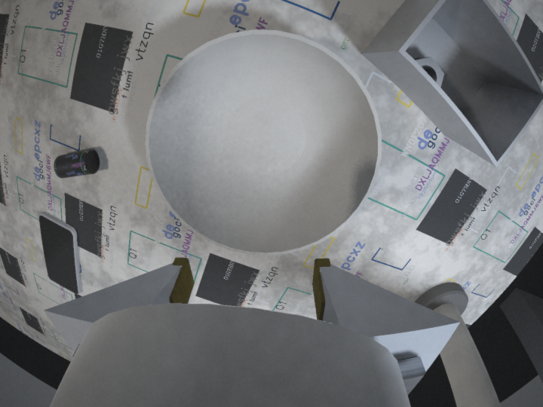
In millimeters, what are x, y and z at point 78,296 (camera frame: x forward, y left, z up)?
(374, 322, -156)

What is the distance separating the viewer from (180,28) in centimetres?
19.8

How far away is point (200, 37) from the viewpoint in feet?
0.66

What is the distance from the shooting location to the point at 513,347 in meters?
1.51

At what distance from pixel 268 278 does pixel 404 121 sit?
226mm

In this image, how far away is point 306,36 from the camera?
0.654 ft

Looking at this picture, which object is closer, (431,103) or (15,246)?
(431,103)

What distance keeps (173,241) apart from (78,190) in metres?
0.13

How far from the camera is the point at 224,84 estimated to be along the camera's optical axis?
20.9 centimetres

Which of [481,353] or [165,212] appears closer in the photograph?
[165,212]

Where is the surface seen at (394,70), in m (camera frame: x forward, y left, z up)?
(0.175, -0.089, 0.097)

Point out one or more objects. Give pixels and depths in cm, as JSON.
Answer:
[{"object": "bin", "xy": [469, 68], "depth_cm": 19.4}, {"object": "phone", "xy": [60, 252], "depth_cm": 31.7}, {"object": "bowl", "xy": [263, 142], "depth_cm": 24.1}, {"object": "battery", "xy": [77, 163], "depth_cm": 23.3}]

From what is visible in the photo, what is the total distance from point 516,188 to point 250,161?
31.7 centimetres

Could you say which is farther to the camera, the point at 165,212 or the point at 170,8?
the point at 165,212

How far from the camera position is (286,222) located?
9.71 inches

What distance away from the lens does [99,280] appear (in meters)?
0.35

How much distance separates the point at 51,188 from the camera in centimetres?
27.7

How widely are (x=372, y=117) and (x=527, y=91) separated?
0.14m
